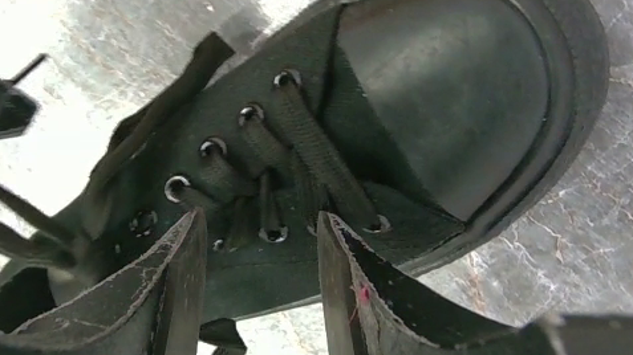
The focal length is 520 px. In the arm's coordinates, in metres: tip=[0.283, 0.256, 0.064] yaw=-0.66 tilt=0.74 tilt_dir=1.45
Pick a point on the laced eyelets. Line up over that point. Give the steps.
Laced eyelets: pixel (252, 114)
Spot straight below the gripper: (271, 217)
Gap right in the picture ≈ -0.007 m
Gap up in the picture ≈ 0.030 m
Picture right, in the arm's axes = (cos(yaw), sin(yaw)) = (cos(-0.66), sin(-0.66)) = (0.790, -0.613)
Picture up, in the arm's axes = (-sin(yaw), cos(yaw)) = (0.613, 0.790)
Move = gap right · picture right + gap up · picture up = -0.007 · (0.790, -0.613) + 0.030 · (0.613, 0.790) = (0.013, 0.028) m
Goal = tip + move = (0.283, 0.256) + (0.013, 0.028) = (0.296, 0.284) m
Length of the move = √(0.013² + 0.028²) = 0.031 m
Already lined up (within 0.02 m)? 0.031 ≥ 0.02, so no
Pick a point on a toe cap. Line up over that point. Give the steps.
Toe cap: pixel (443, 88)
Spot straight below the gripper: (271, 217)
Gap right in the picture ≈ 0.047 m
Gap up in the picture ≈ 0.041 m
Picture right, in the arm's axes = (cos(yaw), sin(yaw)) = (cos(-0.66), sin(-0.66)) = (0.790, -0.613)
Picture up, in the arm's axes = (-sin(yaw), cos(yaw)) = (0.613, 0.790)
Move = gap right · picture right + gap up · picture up = 0.047 · (0.790, -0.613) + 0.041 · (0.613, 0.790) = (0.062, 0.004) m
Goal = tip + move = (0.283, 0.256) + (0.062, 0.004) = (0.345, 0.260) m
Length of the move = √(0.062² + 0.004²) = 0.062 m
Already lined up (within 0.02 m)? 0.062 ≥ 0.02, so no
